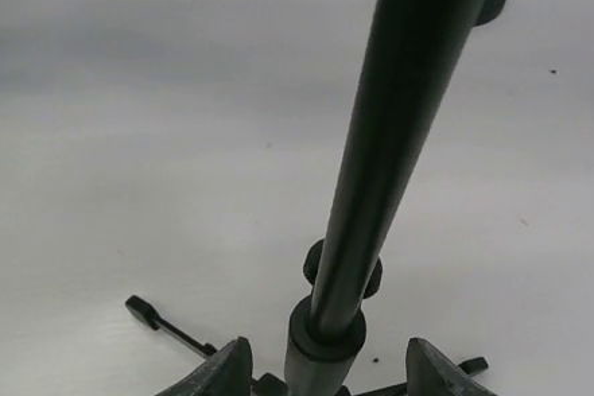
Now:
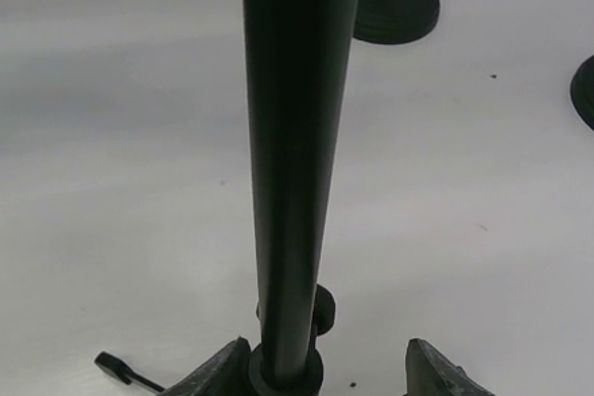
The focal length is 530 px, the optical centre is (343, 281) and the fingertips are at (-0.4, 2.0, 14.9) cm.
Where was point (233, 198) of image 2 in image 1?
[279, 164]
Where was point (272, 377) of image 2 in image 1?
[317, 332]
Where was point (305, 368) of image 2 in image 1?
[349, 327]
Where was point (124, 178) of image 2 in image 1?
[171, 130]
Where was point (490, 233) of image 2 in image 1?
[531, 229]
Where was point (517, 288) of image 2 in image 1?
[552, 287]
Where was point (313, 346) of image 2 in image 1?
[360, 307]
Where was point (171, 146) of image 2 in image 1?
[223, 104]
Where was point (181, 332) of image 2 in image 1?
[212, 286]
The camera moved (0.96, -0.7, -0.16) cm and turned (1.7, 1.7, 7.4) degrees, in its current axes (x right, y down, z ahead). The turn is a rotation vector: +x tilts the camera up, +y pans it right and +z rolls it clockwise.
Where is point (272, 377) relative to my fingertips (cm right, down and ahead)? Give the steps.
Same point in image 1: (317, 332)
Lens distortion: small
Corrected for the turn = (317, 332) rotated by (-1.7, -1.7, -7.4) degrees = (309, 352)
Disparity in x = 309 − 272 = 37 px
Pixels from centre = 309 − 343 = -34 px
Depth = (focal length × move right − pixels from centre × move ahead) ÷ disparity = (530 × 0.96 − (-34) × (-0.16)) ÷ 37 = (508.8 − 5.44) ÷ 37 = 503.36 ÷ 37 = 13.6 cm
Right of the camera = (x − centre x) × depth ÷ focal length = (272 − 343) × 13.6 ÷ 530 = -1.8 cm
Down from the camera = (y − centre y) × depth ÷ focal length = (377 − 281) × 13.6 ÷ 530 = 2.5 cm
Offset = (right, down, depth) − fingertips = (-1.8, 2.5, 13.6) − (-0.4, 2.0, 14.9) = (-1.4, 0.5, -1.3) cm
Would closing now pinch that exact spot? yes
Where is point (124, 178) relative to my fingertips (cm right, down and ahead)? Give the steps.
Same point in image 1: (171, 130)
Lens distortion: small
Corrected for the turn = (171, 130) rotated by (-1.7, -1.7, -7.4) degrees = (138, 170)
Disparity in x = 138 − 124 = 14 px
Pixels from centre = 138 − 343 = -205 px
Depth = (focal length × move right − pixels from centre × move ahead) ÷ disparity = (530 × 0.96 − (-205) × (-0.16)) ÷ 14 = (508.8 − 32.8) ÷ 14 = 476 ÷ 14 = 34.0 cm
Right of the camera = (x − centre x) × depth ÷ focal length = (124 − 343) × 34.0 ÷ 530 = -14.0 cm
Down from the camera = (y − centre y) × depth ÷ focal length = (178 − 281) × 34.0 ÷ 530 = -6.6 cm
Offset = (right, down, depth) − fingertips = (-14.0, -6.6, 34.0) − (-0.4, 2.0, 14.9) = (-13.6, -8.6, 19.1) cm
Would closing now pinch that exact spot? no
